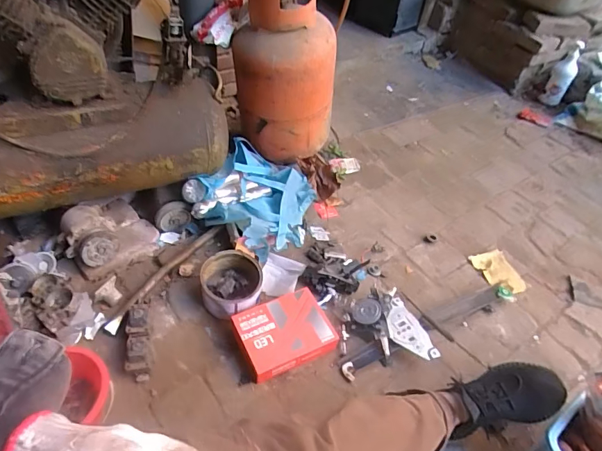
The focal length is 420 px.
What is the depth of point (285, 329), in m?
0.95
